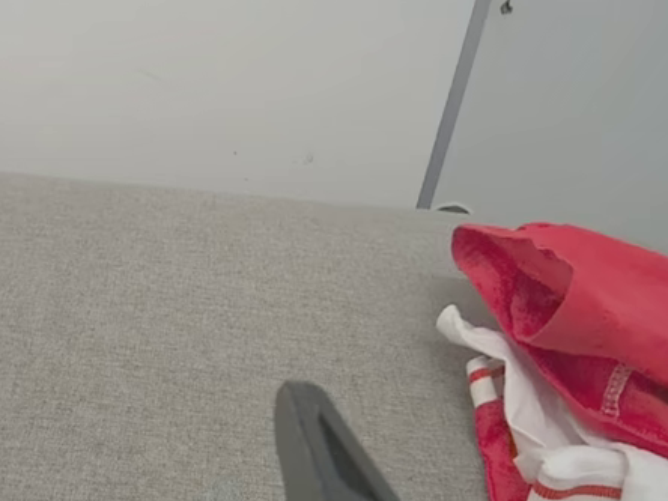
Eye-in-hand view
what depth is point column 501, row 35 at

About 74.2 cm.

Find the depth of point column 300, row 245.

About 39.6 cm.

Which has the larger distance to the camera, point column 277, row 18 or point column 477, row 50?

Point column 477, row 50.

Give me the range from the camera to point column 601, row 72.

About 77.9 cm.

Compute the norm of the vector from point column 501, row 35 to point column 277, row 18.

About 23.1 cm.

